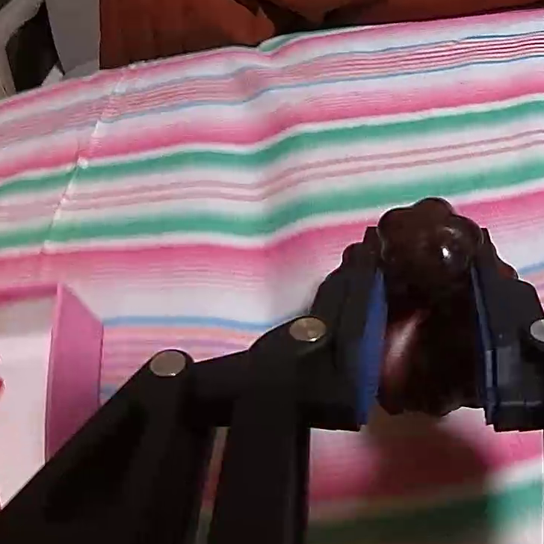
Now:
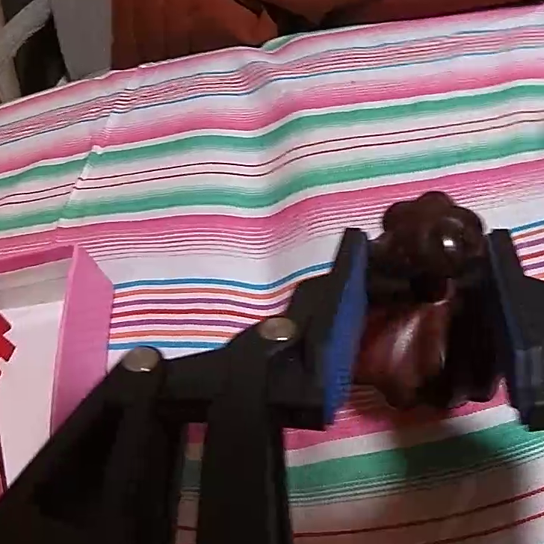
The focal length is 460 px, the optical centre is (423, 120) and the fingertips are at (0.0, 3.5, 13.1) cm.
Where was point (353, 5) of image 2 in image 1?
[356, 5]
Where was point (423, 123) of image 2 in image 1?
[430, 142]
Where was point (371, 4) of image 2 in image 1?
[375, 4]
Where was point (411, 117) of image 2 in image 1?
[417, 135]
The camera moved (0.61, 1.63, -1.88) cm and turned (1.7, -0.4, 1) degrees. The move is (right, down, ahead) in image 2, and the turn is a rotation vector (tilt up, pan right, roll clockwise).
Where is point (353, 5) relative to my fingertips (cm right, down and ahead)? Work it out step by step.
In image 1: (356, 5)
Lens distortion: small
Corrected for the turn = (356, 5) rotated by (-1.7, 0.4, -1) degrees = (358, 21)
Disparity in y = 21 − 5 = 16 px
Pixels from centre = 21 − 120 = -99 px
Depth = (focal length × move down − pixels from centre × move ahead) ÷ disparity = (460 × 1.63 − (-99) × (-1.88)) ÷ 16 = (749.8 − 186.12) ÷ 16 = 563.68 ÷ 16 = 35.2 cm
Right of the camera ≈ -5.6 cm
Down from the camera ≈ -9.1 cm
From the fingertips = (right, down, depth) − fingertips = (-5.6, -9.1, 35.2) − (0.0, 3.5, 13.1) = (-5.6, -12.6, 22.1) cm
Between the fingers? no
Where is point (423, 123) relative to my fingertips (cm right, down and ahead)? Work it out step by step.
In image 1: (430, 142)
Lens distortion: small
Corrected for the turn = (430, 142) rotated by (-1.7, 0.4, -1) degrees = (434, 156)
Disparity in y = 156 − 123 = 33 px
Pixels from centre = 156 − 120 = 36 px
Depth = (focal length × move down − pixels from centre × move ahead) ÷ disparity = (460 × 1.63 − 36 × (-1.88)) ÷ 33 = (749.8 − (-67.68)) ÷ 33 = 817.48 ÷ 33 = 24.8 cm
Right of the camera = (x − centre x) × depth ÷ focal length = (423 − 423) × 24.8 ÷ 460 = 0.0 cm
Down from the camera = (y − centre y) × depth ÷ focal length = (123 − 120) × 24.8 ÷ 460 = 0.2 cm
From the fingertips = (right, down, depth) − fingertips = (0.0, 0.2, 24.8) − (0.0, 3.5, 13.1) = (0.0, -3.3, 11.7) cm
Between the fingers? no
